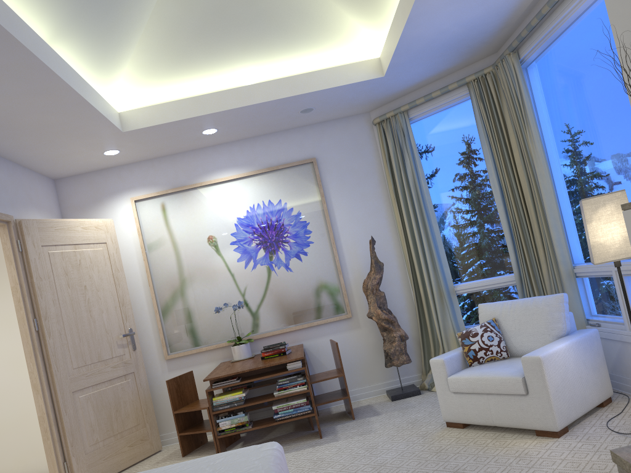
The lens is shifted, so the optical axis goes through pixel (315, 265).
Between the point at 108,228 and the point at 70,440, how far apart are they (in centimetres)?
173

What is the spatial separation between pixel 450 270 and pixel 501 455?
2.08 m

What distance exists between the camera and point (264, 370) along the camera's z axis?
4.13 m

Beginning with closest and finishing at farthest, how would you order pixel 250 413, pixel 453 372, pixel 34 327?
pixel 453 372 → pixel 34 327 → pixel 250 413

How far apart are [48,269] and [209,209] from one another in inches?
55.6

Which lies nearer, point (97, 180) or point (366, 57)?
point (366, 57)

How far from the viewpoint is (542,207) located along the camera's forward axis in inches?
154

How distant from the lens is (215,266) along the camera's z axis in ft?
15.9

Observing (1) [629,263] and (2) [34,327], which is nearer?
(1) [629,263]

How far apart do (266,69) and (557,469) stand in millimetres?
3276

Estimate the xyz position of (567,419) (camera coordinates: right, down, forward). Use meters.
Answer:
(1.37, 0.83, 2.96)

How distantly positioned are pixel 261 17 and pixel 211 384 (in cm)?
267

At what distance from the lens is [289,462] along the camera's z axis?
353 cm

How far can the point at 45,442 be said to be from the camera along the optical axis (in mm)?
3827

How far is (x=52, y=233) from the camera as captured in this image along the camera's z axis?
4139mm

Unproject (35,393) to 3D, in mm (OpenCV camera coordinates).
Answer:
(-1969, 901, 3837)

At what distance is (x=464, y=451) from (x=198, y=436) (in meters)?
2.32

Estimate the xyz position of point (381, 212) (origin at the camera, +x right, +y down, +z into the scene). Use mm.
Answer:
(590, -482, 4906)

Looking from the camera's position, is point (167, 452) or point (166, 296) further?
point (166, 296)

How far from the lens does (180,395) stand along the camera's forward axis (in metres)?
4.38

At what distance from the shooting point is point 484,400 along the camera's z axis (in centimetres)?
324

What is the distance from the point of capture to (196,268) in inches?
190

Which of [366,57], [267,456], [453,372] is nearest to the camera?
[267,456]
